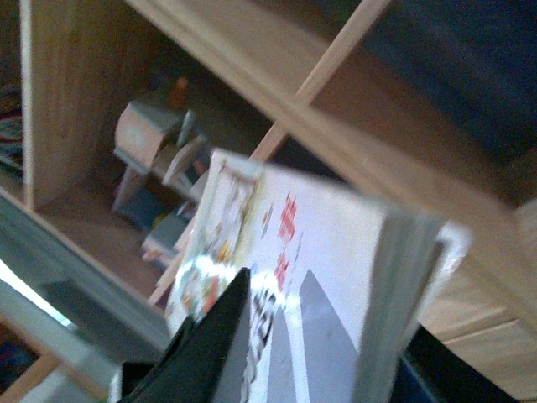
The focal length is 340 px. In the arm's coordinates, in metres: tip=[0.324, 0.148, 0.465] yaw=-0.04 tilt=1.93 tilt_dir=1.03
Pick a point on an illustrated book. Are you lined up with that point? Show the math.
Illustrated book: pixel (277, 243)
Going straight down, the gripper lands at: (303, 287)
Error right in the picture ≈ 0.005 m (measured parallel to the ground, though from here the point appears left of the landing spot)
Error up in the picture ≈ 0.022 m
Picture right, in the arm's axes = (cos(yaw), sin(yaw)) = (cos(-0.04), sin(-0.04)) = (0.999, -0.040)
Picture up, in the arm's axes = (-sin(yaw), cos(yaw)) = (0.040, 0.999)
Move = error right · picture right + error up · picture up = 0.005 · (0.999, -0.040) + 0.022 · (0.040, 0.999) = (0.006, 0.022) m
New position = tip + move = (0.324, 0.148) + (0.006, 0.022) = (0.330, 0.170) m
Length of the move = √(0.006² + 0.022²) = 0.023 m
Lined up (within 0.02 m)? 0.023 ≥ 0.02, so no
